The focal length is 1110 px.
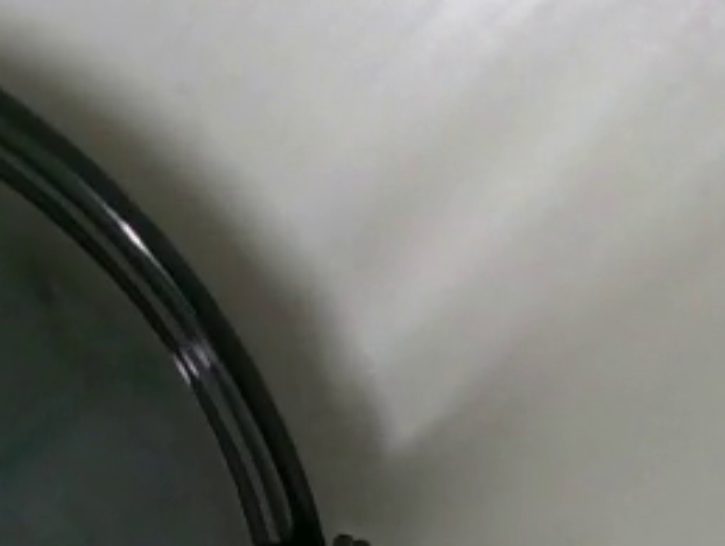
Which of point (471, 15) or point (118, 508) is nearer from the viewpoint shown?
point (471, 15)

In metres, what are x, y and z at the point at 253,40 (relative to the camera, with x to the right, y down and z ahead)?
(-0.013, -0.028, 0.138)

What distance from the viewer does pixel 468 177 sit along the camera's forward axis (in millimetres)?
135

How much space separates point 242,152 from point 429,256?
27 mm

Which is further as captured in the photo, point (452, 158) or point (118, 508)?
point (118, 508)

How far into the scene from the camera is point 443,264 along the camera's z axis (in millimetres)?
140

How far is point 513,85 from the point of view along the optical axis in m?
0.130

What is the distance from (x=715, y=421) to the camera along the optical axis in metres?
0.136

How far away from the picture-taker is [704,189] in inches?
4.99

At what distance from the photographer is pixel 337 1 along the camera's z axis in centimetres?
13.3

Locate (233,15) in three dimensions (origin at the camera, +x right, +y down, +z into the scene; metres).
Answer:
(-0.016, -0.031, 0.138)

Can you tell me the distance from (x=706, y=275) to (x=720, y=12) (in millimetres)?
29

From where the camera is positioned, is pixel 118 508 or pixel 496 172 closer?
pixel 496 172

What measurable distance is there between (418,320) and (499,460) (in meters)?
0.022

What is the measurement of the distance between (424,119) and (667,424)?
0.158ft

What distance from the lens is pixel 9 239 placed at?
0.149m

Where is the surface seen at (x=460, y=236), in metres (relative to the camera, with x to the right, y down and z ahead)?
(0.012, -0.004, 0.138)

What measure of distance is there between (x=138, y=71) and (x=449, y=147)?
0.136 feet

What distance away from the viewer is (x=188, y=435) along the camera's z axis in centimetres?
15.2

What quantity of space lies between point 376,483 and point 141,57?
0.065 metres

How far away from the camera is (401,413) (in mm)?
150
